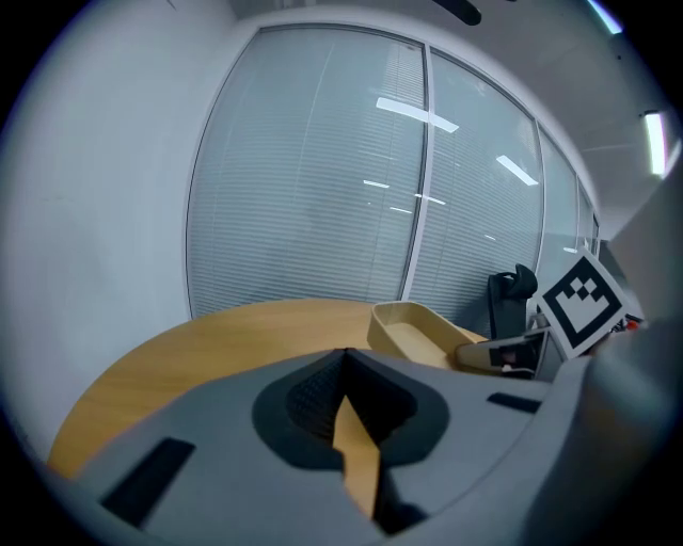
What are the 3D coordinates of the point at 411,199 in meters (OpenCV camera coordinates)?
(0.274, -0.296, 0.581)

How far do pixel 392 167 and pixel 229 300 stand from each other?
0.88m

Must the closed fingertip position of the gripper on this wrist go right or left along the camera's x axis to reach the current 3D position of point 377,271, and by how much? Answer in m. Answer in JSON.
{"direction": "right", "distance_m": 0.133}

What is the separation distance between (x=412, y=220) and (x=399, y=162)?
0.24 meters

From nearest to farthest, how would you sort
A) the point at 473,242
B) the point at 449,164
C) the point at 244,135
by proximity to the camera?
the point at 244,135, the point at 449,164, the point at 473,242

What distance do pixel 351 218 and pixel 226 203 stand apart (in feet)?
1.67

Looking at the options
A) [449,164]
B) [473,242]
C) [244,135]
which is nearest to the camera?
[244,135]

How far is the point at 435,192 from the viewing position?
1.889 feet

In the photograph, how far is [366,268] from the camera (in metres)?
0.64

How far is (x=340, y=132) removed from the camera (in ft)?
1.64

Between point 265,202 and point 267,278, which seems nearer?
point 265,202

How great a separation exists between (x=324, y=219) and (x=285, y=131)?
39.2cm

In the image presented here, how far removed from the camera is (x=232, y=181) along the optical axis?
20.36 inches

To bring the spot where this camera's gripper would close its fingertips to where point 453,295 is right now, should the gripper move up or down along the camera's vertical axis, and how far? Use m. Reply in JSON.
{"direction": "down", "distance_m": 0.056}

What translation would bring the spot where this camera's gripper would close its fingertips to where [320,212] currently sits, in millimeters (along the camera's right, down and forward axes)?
(-90, -282, 466)

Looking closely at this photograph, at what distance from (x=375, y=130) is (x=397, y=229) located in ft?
1.35

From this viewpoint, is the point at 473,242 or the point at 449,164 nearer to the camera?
the point at 449,164

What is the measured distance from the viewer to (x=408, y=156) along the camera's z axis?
53.4cm

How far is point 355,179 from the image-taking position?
0.55 metres

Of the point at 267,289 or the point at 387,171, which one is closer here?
the point at 387,171

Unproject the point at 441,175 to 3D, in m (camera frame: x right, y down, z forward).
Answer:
(0.417, -0.418, 0.557)

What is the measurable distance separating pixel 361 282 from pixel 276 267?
1.134ft

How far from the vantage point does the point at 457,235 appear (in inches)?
24.67

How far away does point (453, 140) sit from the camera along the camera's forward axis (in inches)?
20.22

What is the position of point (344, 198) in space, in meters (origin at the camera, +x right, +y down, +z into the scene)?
(0.006, -0.281, 0.569)

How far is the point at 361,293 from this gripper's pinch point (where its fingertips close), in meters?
0.56

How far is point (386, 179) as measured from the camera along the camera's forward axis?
0.56m
